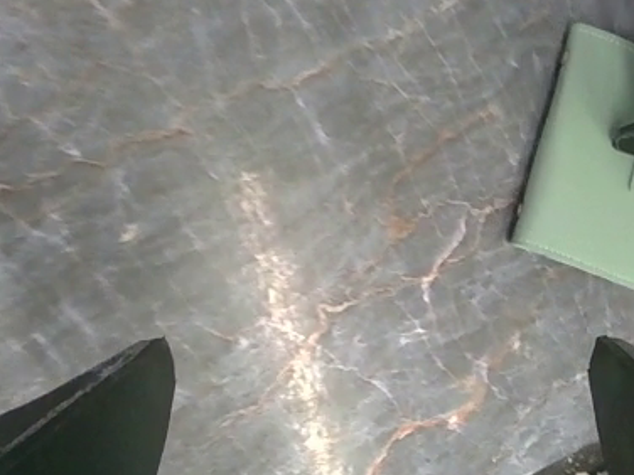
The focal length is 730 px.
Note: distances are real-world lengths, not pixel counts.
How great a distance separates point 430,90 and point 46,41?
14.5 cm

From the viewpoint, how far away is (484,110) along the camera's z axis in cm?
31.4

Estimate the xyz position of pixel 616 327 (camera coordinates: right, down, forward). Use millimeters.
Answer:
(150, 45, 352)

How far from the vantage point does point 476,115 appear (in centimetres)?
31.2

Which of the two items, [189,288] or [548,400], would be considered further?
[548,400]

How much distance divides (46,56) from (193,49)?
4.8 centimetres

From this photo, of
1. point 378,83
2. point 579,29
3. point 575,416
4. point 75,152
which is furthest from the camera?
point 575,416

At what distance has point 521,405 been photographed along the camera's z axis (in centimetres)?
33.4

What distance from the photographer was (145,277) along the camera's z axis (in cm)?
26.7

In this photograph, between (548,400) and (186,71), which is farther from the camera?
(548,400)

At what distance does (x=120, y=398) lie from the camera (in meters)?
0.121

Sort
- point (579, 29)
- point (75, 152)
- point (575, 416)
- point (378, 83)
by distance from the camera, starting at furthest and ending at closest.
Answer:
point (575, 416), point (579, 29), point (378, 83), point (75, 152)

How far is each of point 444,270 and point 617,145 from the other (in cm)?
9.7

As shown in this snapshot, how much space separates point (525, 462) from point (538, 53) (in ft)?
0.627

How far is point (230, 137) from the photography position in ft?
0.899

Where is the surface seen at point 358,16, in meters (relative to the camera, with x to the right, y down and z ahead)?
(0.017, -0.087, 0.289)

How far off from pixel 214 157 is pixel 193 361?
0.249 ft

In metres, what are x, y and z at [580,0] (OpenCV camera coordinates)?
(0.121, -0.109, 0.328)

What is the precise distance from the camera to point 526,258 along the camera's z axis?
32.8 centimetres

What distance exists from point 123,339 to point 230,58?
10.8cm

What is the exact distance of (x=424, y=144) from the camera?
30.4 centimetres

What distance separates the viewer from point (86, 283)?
260mm

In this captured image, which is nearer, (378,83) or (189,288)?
(189,288)
